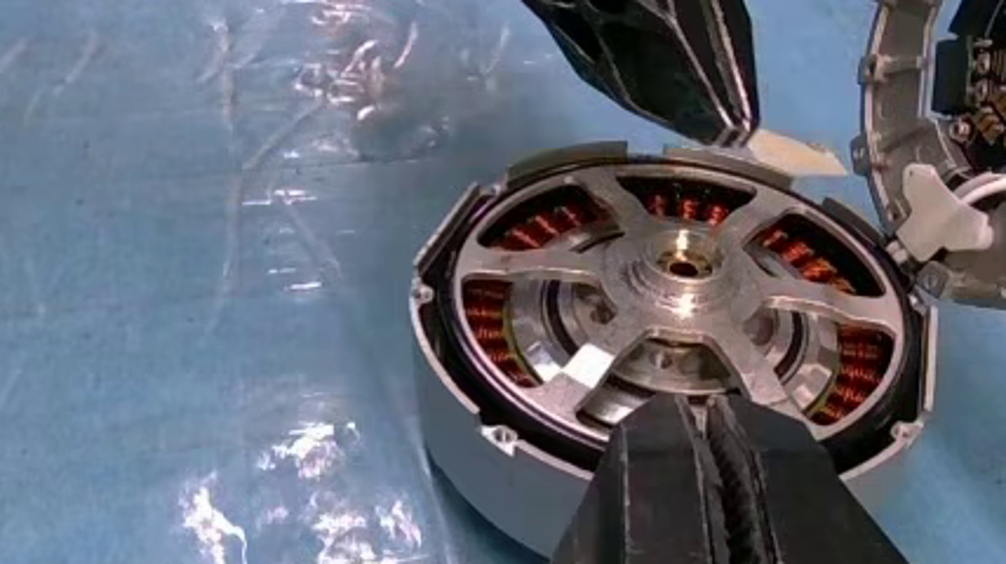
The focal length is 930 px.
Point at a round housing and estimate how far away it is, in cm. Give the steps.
Location: (595, 283)
Endpoints: (418, 375), (909, 289)
Apparent size = sqrt((909 - 418)^2 + (375 - 289)^2) = 498 px
Actual size ≈ 8.9 cm
Distance from the camera = focal length * actual size / apparent size = 930 * 8.9 / 498 = 16.6 cm
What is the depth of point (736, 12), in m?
0.142
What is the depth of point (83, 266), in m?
0.208
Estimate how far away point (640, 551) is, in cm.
6.9
